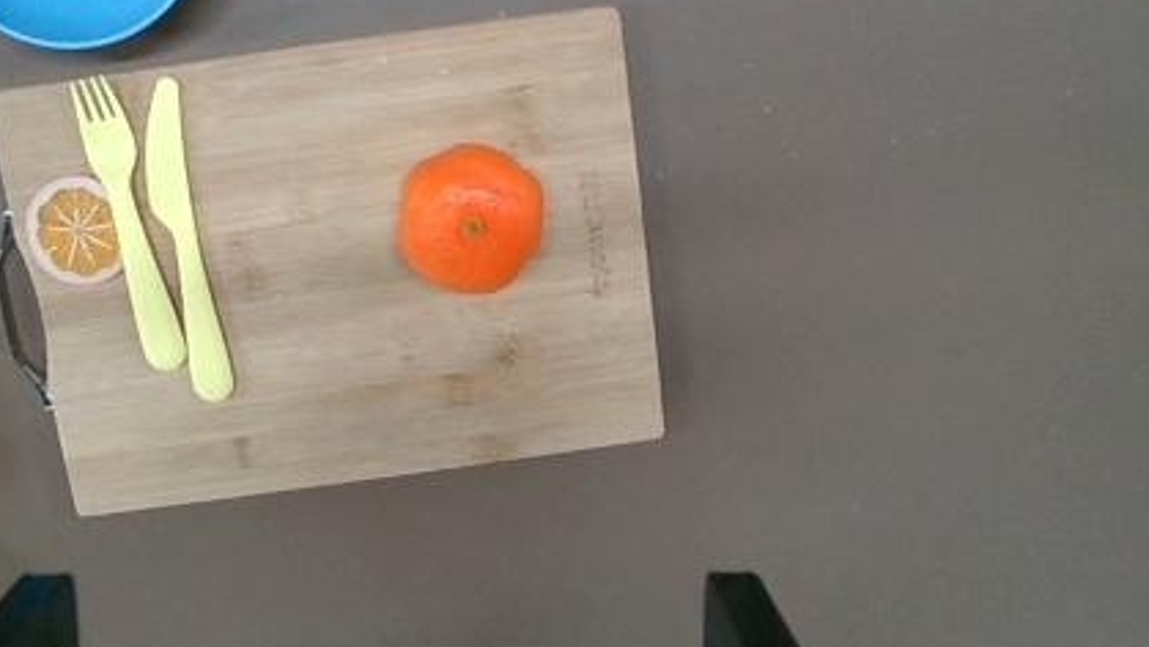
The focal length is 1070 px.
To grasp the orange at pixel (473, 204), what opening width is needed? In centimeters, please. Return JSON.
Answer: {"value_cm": 6.8}
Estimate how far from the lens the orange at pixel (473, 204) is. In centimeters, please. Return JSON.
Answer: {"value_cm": 50.4}
